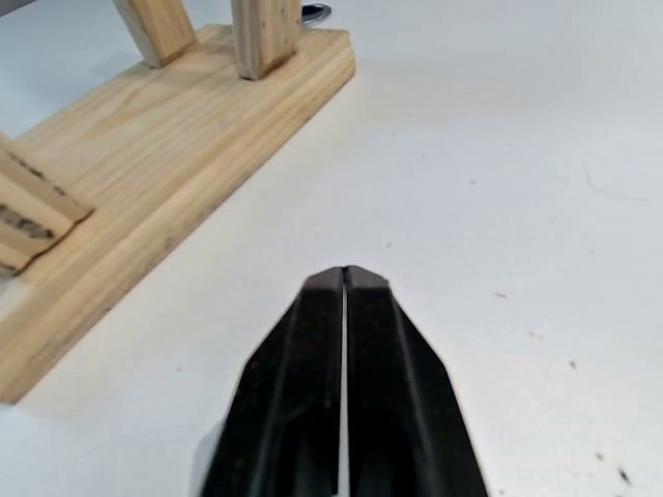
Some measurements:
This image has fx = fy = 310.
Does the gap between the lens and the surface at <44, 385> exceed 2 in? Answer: yes
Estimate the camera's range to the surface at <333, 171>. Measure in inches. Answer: 6 in
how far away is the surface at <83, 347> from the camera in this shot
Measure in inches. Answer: 5 in
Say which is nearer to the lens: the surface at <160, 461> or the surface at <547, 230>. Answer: the surface at <160, 461>
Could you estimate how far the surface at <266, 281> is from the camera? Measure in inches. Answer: 5 in
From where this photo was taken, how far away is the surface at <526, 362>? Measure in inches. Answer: 4 in
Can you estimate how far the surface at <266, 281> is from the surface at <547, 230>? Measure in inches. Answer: 4 in
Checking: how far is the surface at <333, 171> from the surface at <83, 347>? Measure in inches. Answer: 5 in
